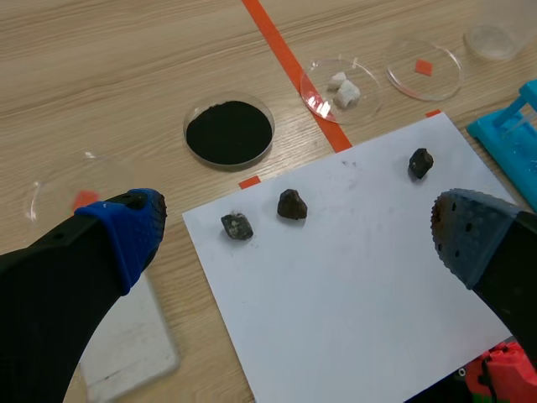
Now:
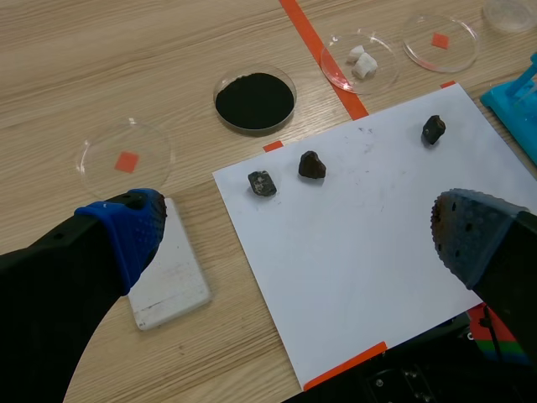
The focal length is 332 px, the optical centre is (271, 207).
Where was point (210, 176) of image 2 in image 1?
[179, 217]
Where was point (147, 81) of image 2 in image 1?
[110, 109]
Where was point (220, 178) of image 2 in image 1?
[190, 219]
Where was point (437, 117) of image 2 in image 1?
[424, 150]
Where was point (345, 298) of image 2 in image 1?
[330, 356]
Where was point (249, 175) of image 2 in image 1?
[222, 218]
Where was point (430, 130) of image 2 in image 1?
[418, 164]
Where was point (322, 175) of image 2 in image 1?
[303, 216]
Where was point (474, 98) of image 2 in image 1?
[461, 128]
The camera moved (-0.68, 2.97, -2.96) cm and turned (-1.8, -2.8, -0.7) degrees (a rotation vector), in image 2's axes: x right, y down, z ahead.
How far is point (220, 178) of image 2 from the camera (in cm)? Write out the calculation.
Same point in image 1: (190, 219)
Lens distortion: small
With the camera's turn undone = (190, 219) rotated by (1.8, 2.8, 0.7) degrees = (207, 208)
Shift in y = 208 − 178 = 30 px
Pixels from centre = 208 − 207 = 1 px
Depth = (focal length × move down − pixels from centre × move ahead) / shift = (332 × 2.97 − 1 × (-2.96)) / 30 = (986.04 − (-2.96)) / 30 = 989 / 30 = 33.0 cm
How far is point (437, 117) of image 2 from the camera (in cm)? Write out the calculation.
Same point in image 1: (424, 150)
Lens distortion: small
With the camera's turn undone = (424, 150) rotated by (1.8, 2.8, 0.7) degrees = (446, 140)
Shift in y = 140 − 117 = 23 px
Pixels from centre = 140 − 207 = -67 px
Depth = (focal length × move down − pixels from centre × move ahead) / shift = (332 × 2.97 − (-67) × (-2.96)) / 23 = (986.04 − 198.32) / 23 = 787.72 / 23 = 34.2 cm
